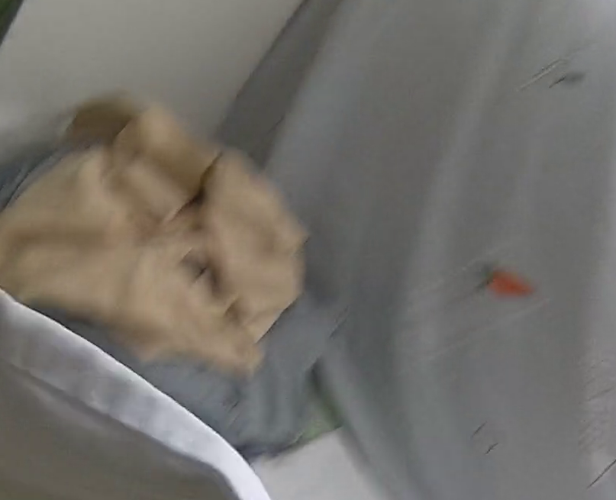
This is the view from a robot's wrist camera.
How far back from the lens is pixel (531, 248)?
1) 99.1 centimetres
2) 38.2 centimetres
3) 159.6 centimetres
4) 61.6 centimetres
4)

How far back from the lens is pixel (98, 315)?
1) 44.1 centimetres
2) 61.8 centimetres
1)

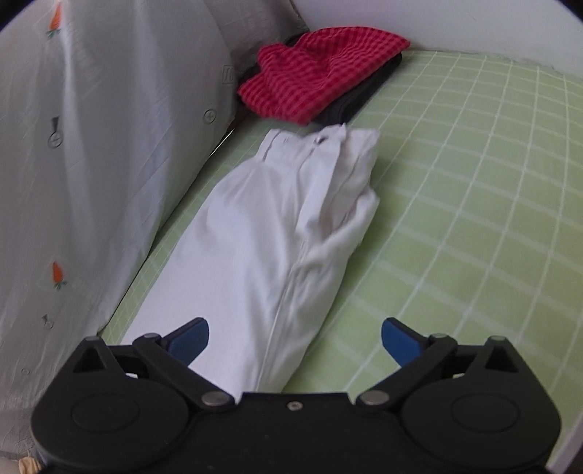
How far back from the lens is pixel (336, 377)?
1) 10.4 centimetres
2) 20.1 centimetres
2)

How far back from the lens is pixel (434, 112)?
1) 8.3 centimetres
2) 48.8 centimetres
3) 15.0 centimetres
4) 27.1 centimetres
4)

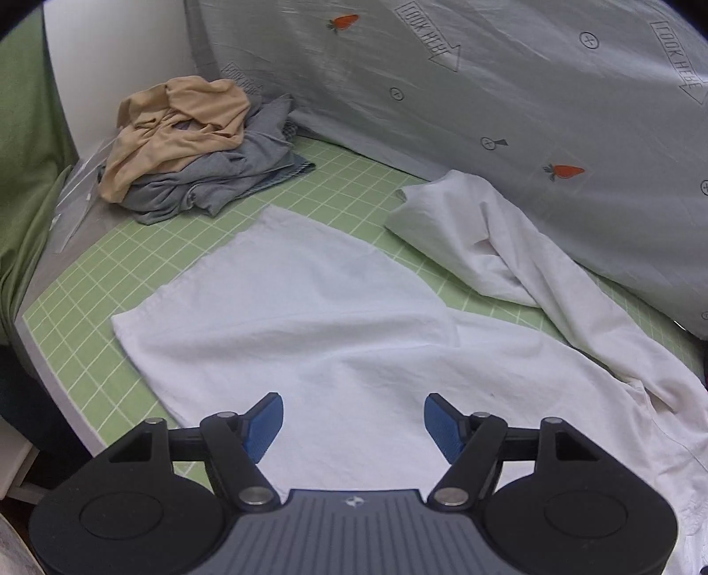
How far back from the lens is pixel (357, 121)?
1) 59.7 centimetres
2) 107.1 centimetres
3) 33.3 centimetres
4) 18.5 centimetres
1)

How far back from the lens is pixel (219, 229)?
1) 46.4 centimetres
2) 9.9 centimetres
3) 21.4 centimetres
1)

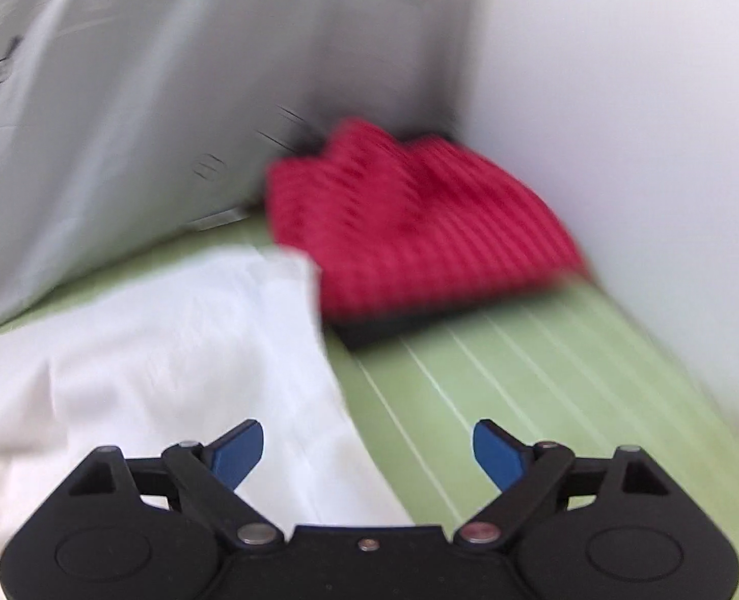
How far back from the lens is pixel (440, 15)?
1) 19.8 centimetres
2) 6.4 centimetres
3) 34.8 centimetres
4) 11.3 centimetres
3)

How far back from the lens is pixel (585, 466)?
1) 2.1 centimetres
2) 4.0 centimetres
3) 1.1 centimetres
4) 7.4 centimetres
4)

